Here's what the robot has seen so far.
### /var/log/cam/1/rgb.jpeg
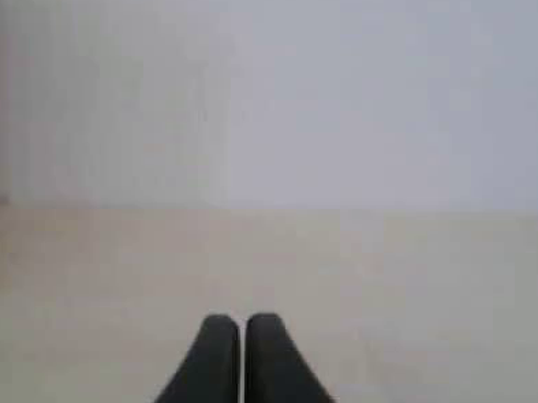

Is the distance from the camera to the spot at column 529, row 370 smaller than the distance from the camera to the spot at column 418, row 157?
Yes.
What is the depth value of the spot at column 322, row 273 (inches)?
23.3 inches.
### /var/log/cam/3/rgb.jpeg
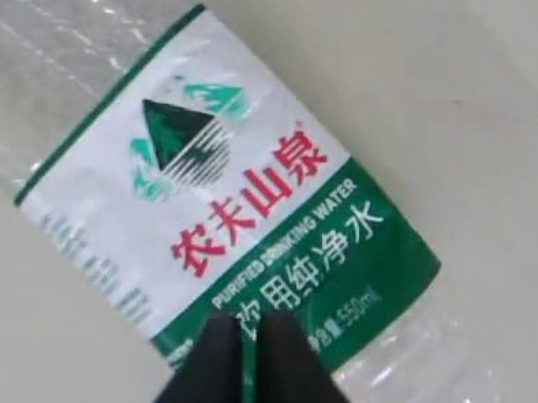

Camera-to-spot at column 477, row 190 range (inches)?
7.7 inches.
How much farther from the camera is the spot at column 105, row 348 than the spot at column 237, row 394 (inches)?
5.9 inches.
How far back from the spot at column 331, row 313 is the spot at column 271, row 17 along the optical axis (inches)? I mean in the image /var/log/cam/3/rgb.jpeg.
1.1 inches.
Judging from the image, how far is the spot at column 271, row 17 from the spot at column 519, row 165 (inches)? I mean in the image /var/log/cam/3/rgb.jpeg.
3.2 inches.
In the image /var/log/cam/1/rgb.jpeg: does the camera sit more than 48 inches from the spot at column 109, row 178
No.
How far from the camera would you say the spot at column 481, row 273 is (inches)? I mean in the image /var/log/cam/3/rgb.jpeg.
8.0 inches.
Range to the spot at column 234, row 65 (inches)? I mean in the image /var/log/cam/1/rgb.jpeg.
25.2 inches.
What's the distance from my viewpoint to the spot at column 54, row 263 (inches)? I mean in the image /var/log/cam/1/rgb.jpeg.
23.2 inches.
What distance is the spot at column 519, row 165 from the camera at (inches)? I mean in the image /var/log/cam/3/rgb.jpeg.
7.5 inches.
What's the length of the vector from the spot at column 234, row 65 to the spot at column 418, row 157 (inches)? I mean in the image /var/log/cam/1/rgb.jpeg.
8.3 inches.
